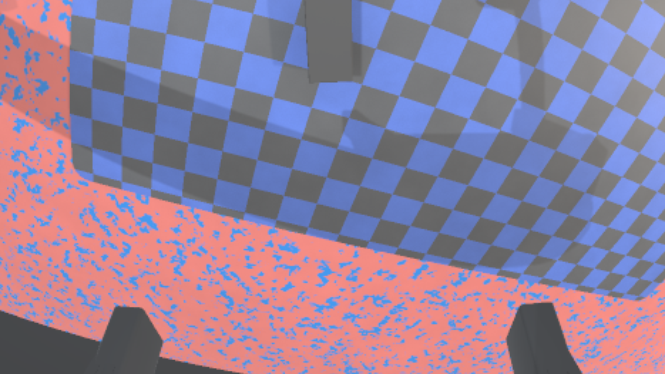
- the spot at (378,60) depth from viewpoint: 27.1 cm
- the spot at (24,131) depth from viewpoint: 30.4 cm
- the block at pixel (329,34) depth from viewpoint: 24.2 cm
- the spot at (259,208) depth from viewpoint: 34.7 cm
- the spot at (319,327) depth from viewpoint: 44.6 cm
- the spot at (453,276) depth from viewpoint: 39.6 cm
